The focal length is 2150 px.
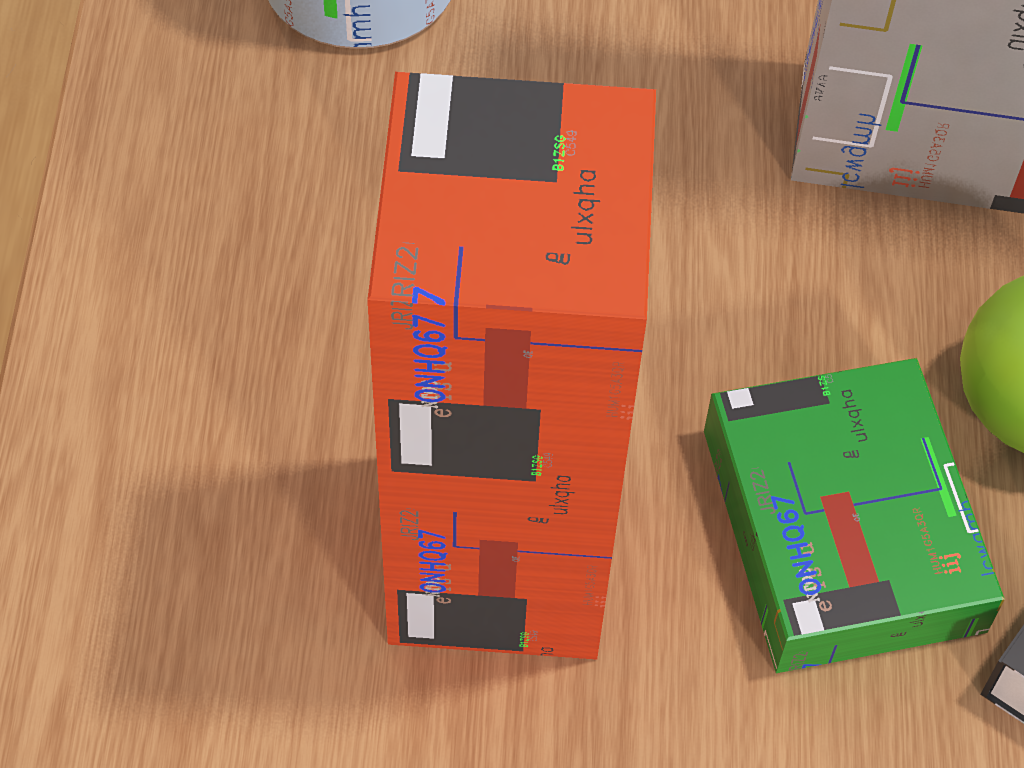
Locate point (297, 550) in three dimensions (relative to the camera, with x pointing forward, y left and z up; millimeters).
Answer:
(693, 69, -54)

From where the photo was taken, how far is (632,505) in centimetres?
70.5

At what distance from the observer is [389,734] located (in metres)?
0.662

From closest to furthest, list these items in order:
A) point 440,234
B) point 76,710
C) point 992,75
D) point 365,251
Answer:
point 440,234
point 76,710
point 992,75
point 365,251

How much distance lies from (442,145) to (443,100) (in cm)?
1.4

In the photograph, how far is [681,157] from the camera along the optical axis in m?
0.779

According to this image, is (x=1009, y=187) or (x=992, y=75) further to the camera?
(x=1009, y=187)

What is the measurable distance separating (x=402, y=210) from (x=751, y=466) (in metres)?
0.205

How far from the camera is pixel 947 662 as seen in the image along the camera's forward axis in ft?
2.228

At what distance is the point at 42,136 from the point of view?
1634mm

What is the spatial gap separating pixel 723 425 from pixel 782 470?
0.080 feet

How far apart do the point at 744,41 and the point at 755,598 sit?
0.232m

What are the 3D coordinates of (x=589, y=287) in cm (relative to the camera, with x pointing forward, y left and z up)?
(50.9, -1.8, 2.3)

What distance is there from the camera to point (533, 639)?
66.6cm

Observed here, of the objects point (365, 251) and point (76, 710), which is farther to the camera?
point (365, 251)

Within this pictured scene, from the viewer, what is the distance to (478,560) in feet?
2.038

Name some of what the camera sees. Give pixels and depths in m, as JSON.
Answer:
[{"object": "box", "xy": [507, 354], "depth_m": 0.523}]

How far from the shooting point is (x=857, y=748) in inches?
26.12
